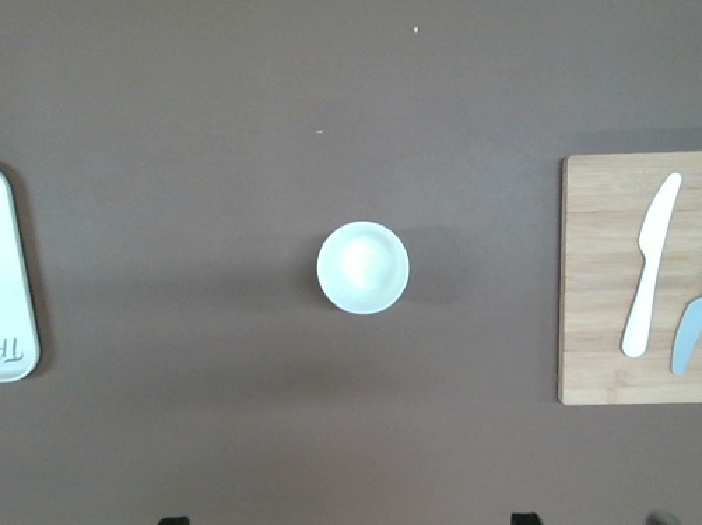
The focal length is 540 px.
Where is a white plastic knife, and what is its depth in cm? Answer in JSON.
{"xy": [652, 239], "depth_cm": 49.8}
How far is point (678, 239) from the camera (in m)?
0.499
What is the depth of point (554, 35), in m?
0.485
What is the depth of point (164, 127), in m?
0.509
